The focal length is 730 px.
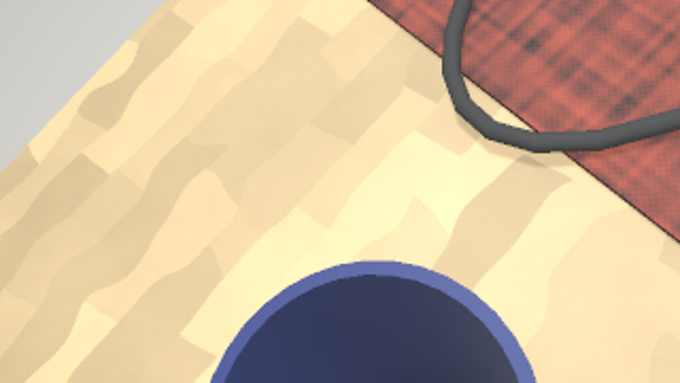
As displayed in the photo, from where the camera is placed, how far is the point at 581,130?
23.5cm

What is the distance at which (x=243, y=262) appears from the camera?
0.874ft

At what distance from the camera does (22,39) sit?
1.764 meters

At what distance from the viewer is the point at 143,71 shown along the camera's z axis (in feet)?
1.054

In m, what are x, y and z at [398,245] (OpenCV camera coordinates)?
(0.020, 0.019, 0.249)

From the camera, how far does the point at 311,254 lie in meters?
0.259

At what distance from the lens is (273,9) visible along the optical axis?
1.021 ft

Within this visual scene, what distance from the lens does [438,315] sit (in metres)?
0.155

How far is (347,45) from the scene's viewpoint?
0.290 m

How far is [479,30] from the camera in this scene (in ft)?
0.884
